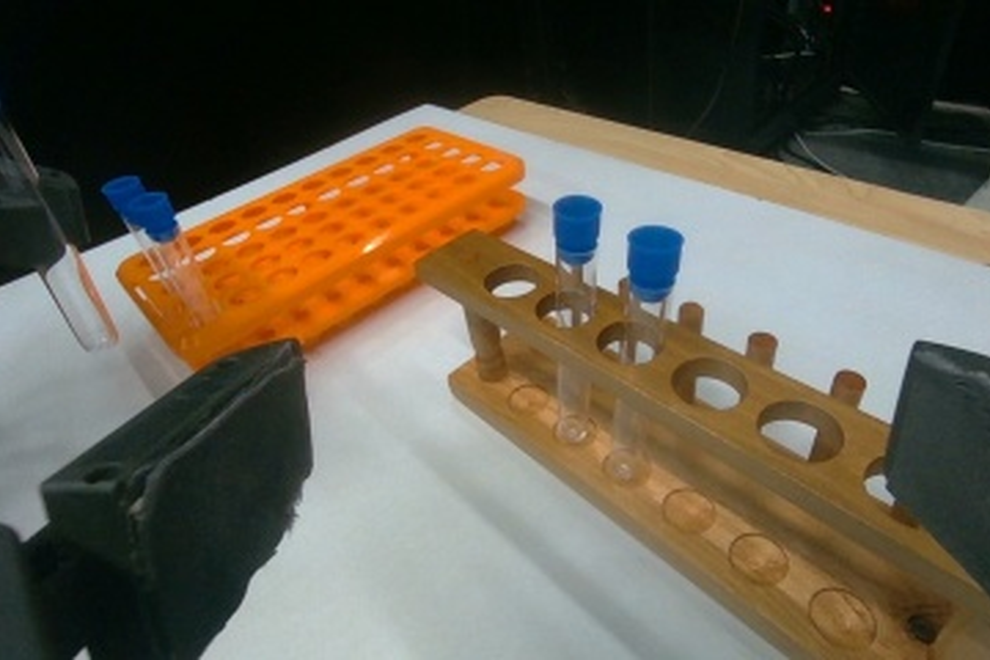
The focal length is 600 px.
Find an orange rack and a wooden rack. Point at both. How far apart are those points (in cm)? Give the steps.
Orange rack: pixel (325, 229), depth: about 37.2 cm
Wooden rack: pixel (669, 413), depth: about 17.9 cm
Gap across the image: about 19.2 cm
Depth gap = 37.2 - 17.9 = 19.3 cm
Total distance = sqrt(gap across the image^2 + depth gap^2) = sqrt(19.2^2 + 19.3^2) = 27.2 cm
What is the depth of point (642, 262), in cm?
17.5
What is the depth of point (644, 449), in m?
0.235
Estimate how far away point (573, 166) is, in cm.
49.6
